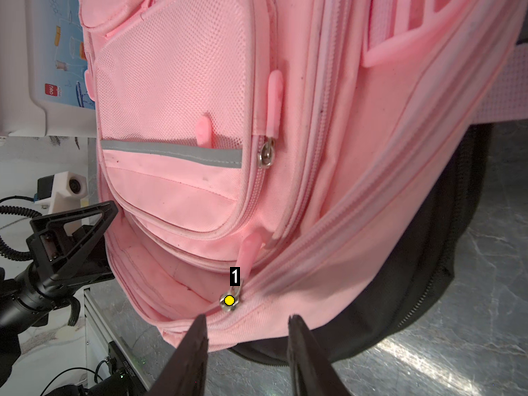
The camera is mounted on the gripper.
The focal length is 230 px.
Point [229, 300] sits 2.1cm from the gripper's fingertips.
